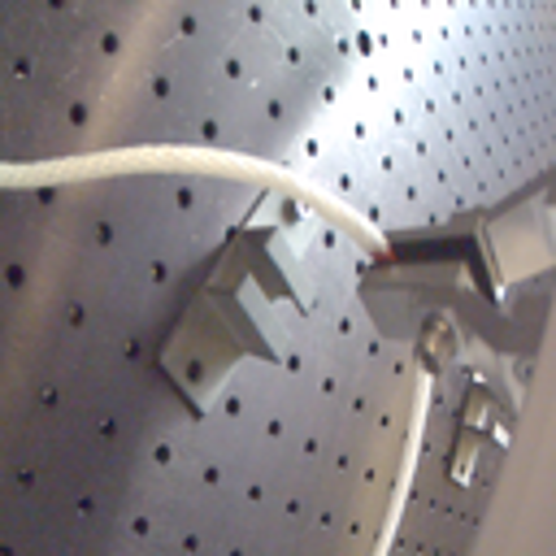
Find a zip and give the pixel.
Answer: Zip not visible.
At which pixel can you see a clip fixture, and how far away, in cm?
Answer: (x=241, y=310), 17 centimeters
